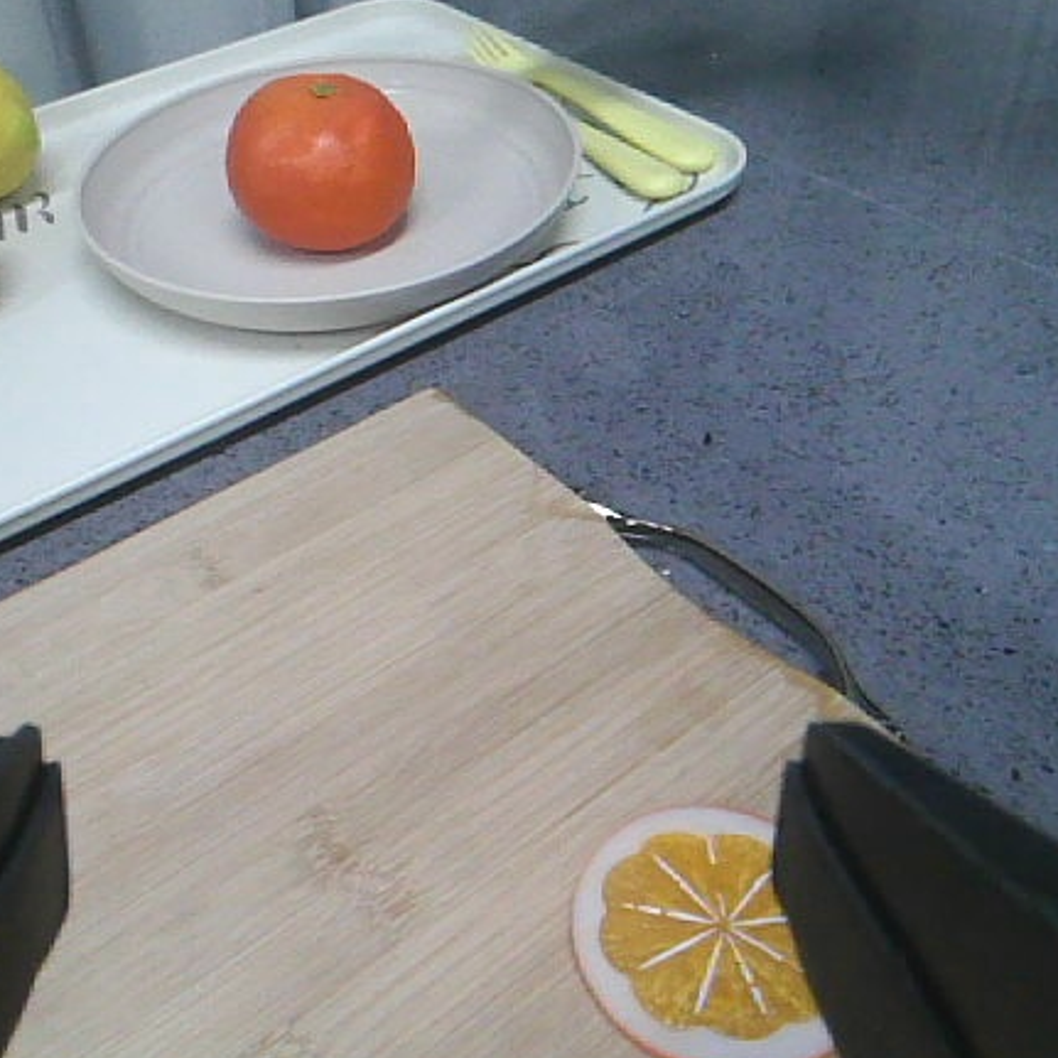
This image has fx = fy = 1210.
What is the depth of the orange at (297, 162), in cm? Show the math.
True span: about 6.9 cm
Opposite edges: (227, 162), (416, 162)
Span in the image = 416 - 227 = 189 px
Depth = focal length * true span / span in the image = 1210 * 6.9 / 189 = 44.2 cm
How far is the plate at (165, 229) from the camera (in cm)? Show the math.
True span: about 18.9 cm
Opposite edges: (82, 195), (568, 195)
Span in the image = 568 - 82 = 486 px
Depth = focal length * true span / span in the image = 1210 * 18.9 / 486 = 47.1 cm
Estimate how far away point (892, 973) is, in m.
0.094
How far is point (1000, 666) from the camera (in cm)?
30.9
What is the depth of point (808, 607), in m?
0.325
